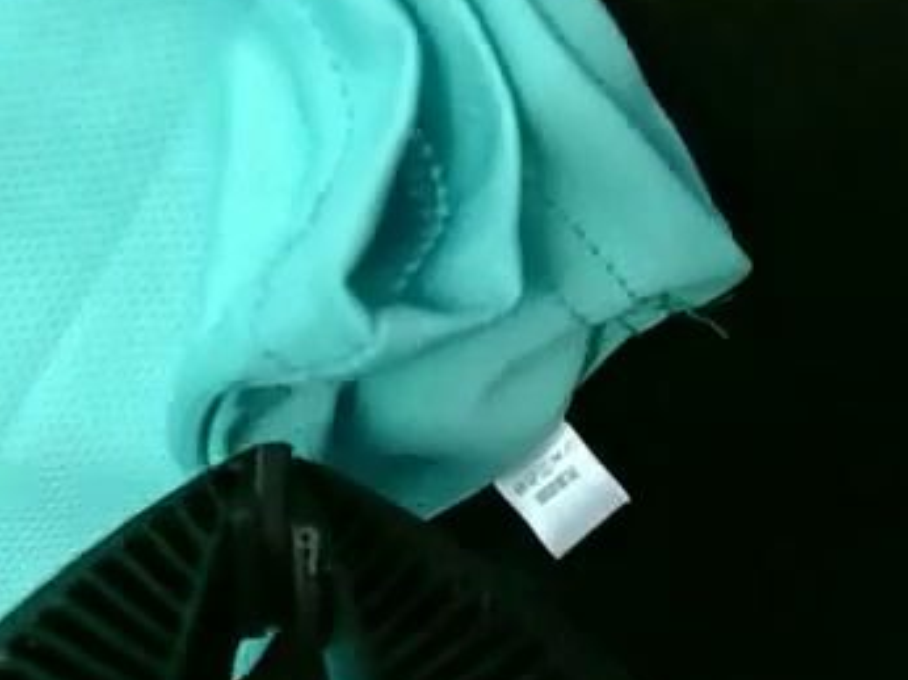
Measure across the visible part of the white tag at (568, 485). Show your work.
Real size ≈ 1.5 cm
Endpoints: (526, 521), (600, 459)
Apparent size = sqrt((600 - 526)^2 + (521 - 459)^2) = 97 px
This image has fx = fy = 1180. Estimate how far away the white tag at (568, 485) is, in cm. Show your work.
Depth = focal length * real size / apparent size = 1180 * 1.5 / 97 = 18.2 cm
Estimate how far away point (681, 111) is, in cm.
16.5
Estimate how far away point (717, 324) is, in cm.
17.3
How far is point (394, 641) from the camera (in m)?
0.101
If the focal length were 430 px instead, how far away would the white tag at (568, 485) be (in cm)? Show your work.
Depth = focal length * real size / apparent size = 430 * 1.5 / 97 = 6.6 cm
